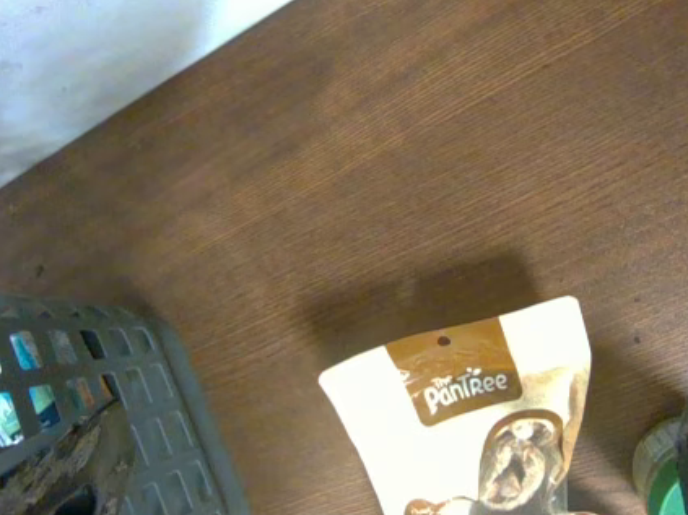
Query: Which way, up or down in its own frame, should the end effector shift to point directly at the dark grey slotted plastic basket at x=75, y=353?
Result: down
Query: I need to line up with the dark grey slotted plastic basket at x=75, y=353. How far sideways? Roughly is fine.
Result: 20 cm left
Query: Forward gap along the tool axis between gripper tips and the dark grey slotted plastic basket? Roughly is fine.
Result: 18 cm
